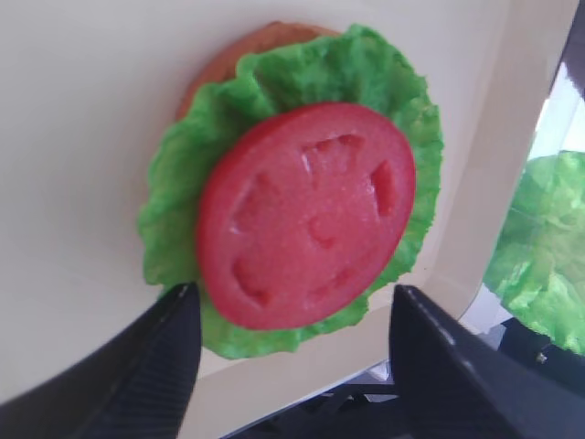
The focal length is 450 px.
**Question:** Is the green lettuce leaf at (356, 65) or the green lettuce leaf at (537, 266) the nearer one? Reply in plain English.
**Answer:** The green lettuce leaf at (356, 65) is the nearer one.

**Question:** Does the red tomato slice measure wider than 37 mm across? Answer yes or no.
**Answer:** Yes.

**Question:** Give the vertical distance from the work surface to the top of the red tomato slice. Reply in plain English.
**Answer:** It reaches 34 mm.

